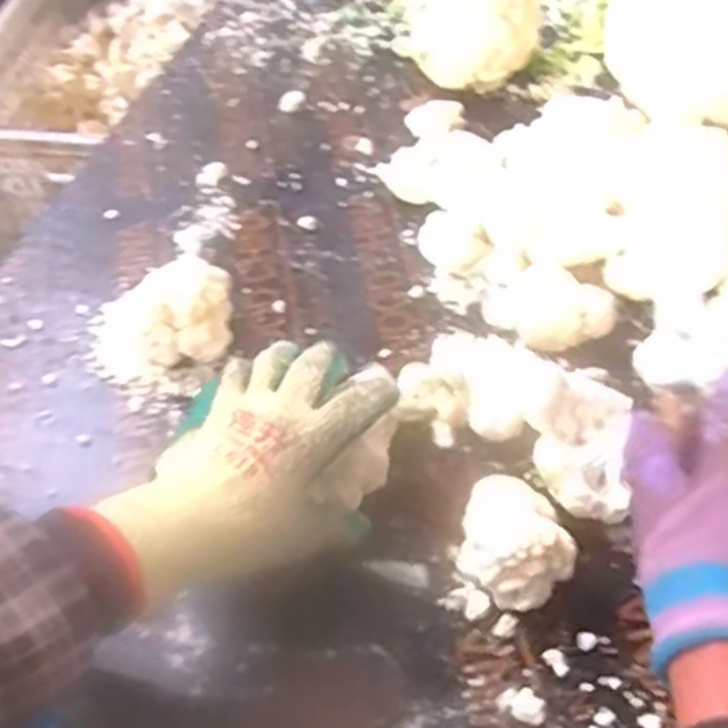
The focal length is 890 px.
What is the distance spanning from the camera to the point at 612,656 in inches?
20.18

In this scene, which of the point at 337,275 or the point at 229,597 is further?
the point at 337,275

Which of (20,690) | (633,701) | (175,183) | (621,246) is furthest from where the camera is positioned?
(175,183)

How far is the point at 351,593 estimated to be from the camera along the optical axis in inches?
20.99

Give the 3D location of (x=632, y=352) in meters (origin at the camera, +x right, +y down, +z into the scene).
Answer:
(0.196, -0.008, 0.646)

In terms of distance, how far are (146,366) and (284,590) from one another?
20.5 cm

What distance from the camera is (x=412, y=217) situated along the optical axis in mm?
761

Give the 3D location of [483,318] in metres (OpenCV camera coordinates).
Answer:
(0.092, -0.035, 0.683)

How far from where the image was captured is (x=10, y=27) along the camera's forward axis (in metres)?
1.193

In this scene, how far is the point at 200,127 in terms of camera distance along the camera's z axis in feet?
2.801

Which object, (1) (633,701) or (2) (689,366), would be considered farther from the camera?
(2) (689,366)

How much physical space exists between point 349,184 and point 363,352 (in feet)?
0.632

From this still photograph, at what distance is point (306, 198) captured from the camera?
0.784 metres

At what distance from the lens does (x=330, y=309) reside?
695 millimetres

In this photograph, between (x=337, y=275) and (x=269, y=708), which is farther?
(x=337, y=275)

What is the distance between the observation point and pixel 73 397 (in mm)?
647

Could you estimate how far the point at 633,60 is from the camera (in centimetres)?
84.4

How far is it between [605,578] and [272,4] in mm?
740

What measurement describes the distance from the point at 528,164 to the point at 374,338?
0.229m

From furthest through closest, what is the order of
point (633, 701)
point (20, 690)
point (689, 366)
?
point (689, 366) > point (633, 701) > point (20, 690)

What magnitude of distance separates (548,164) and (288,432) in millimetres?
400

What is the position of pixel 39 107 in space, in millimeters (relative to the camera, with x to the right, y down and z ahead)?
(-464, -367, 1272)

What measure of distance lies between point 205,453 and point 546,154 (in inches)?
17.38
